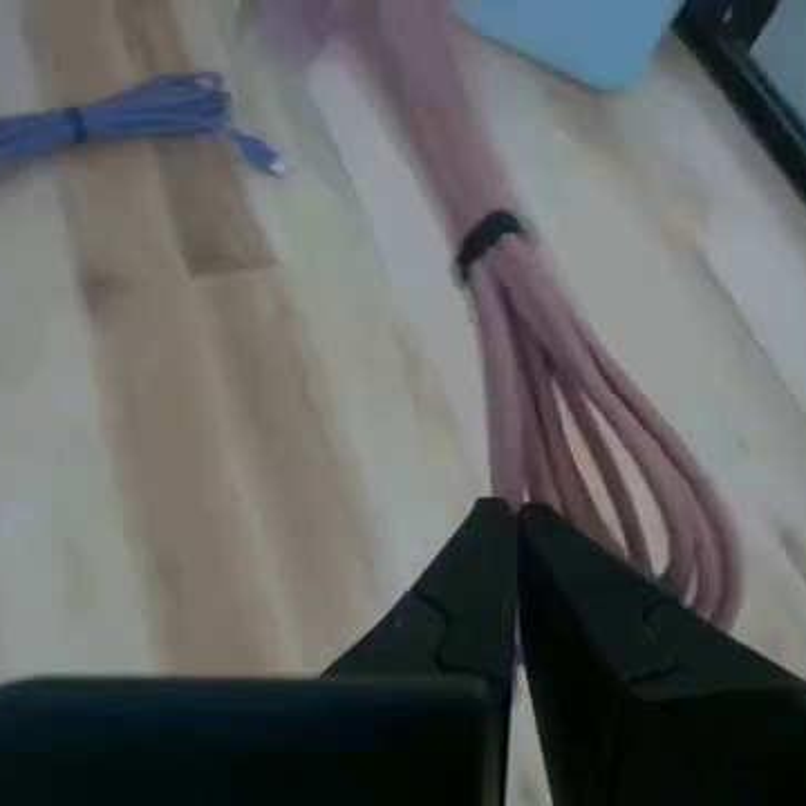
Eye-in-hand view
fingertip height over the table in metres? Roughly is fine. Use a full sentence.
The tool tip's height over the table is 0.16 meters.
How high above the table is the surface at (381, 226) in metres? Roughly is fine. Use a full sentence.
Relative to the table, the height of the surface at (381, 226) is 0.00 meters.
